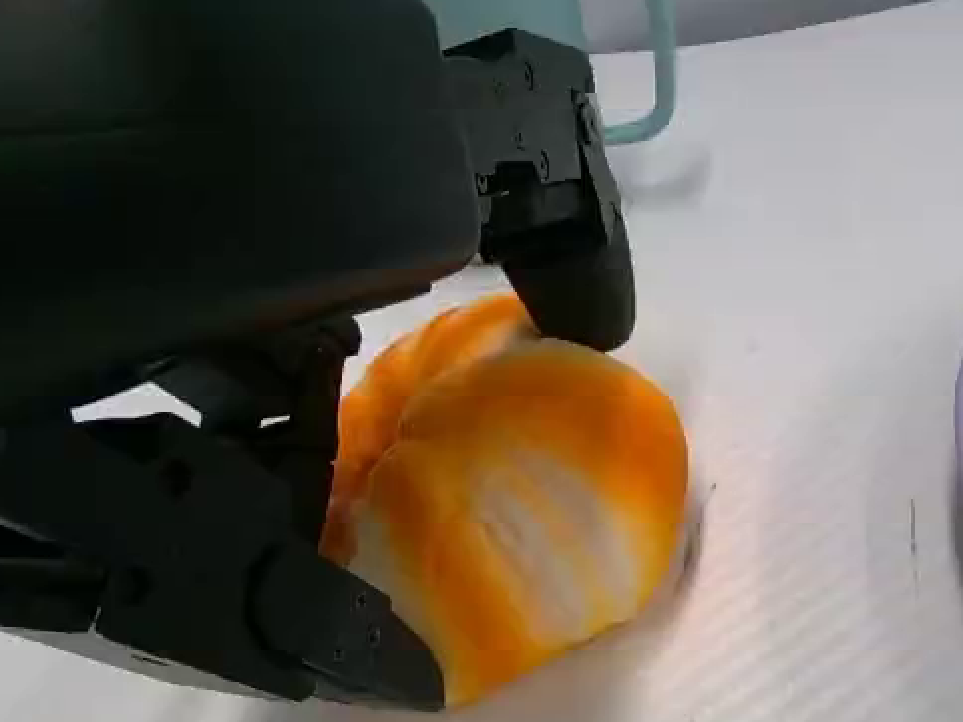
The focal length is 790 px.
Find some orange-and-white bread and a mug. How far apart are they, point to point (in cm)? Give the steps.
Orange-and-white bread: pixel (510, 490), depth ≈ 13.8 cm
Mug: pixel (546, 12), depth ≈ 23.3 cm
Offset in the image plane ≈ 14.1 cm
Depth offset = 23.3 - 13.8 = 9.5 cm
Straight-line distance = sqrt(offset in the image plane^2 + depth offset^2) = sqrt(14.1^2 + 9.5^2) = 17.0 cm
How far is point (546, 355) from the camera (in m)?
0.144
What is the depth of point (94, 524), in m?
0.086
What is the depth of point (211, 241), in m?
0.067
